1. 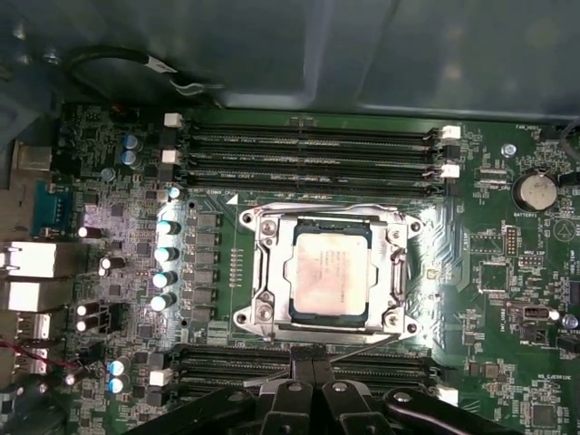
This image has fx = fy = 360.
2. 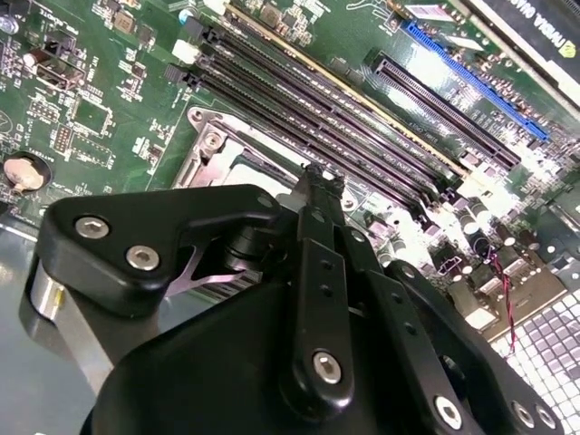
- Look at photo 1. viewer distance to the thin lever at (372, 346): 196 millimeters.
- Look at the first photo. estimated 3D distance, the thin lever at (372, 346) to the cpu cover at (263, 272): 72 millimeters.
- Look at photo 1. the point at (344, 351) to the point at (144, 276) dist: 119 millimeters.
